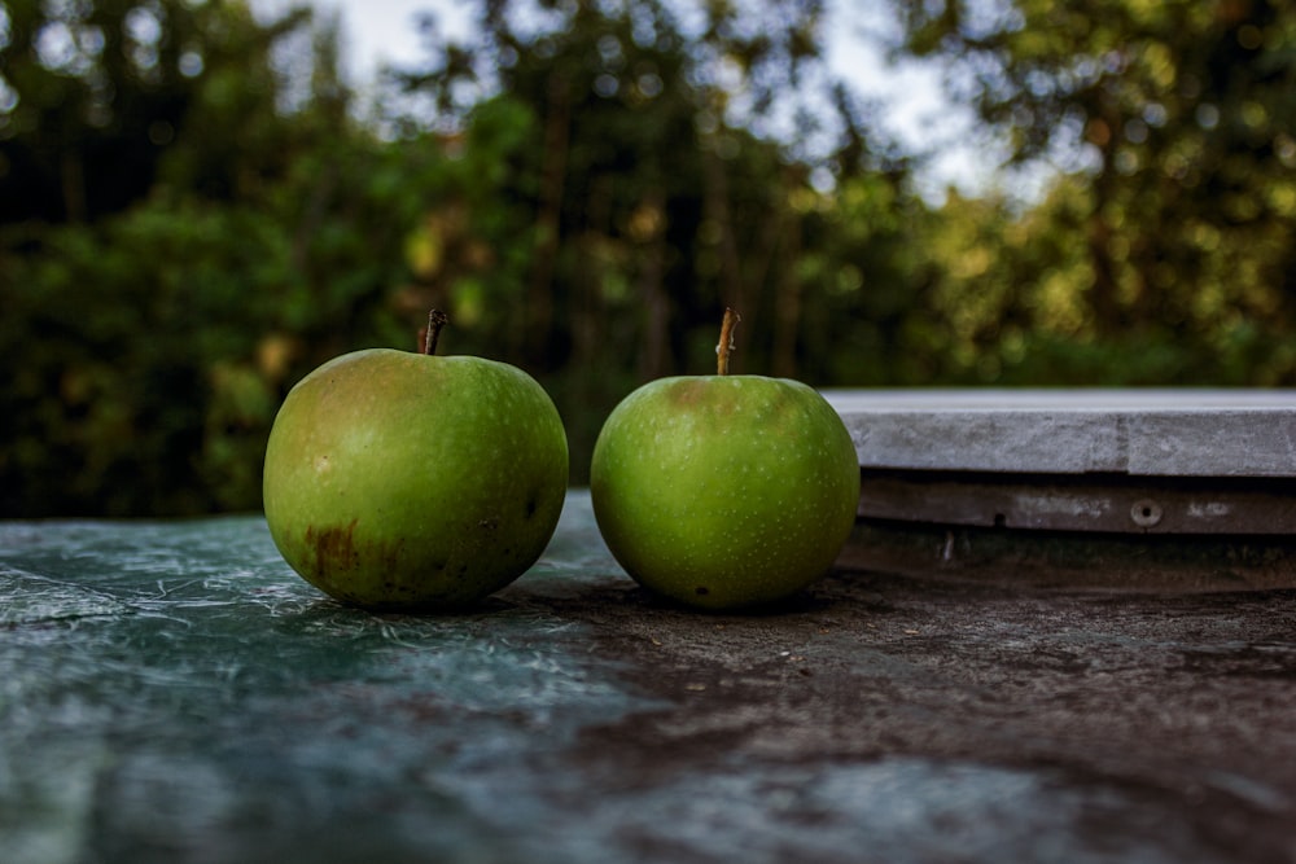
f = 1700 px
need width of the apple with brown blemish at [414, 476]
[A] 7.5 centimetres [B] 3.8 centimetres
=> A
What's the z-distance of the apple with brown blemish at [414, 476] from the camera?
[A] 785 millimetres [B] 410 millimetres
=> B
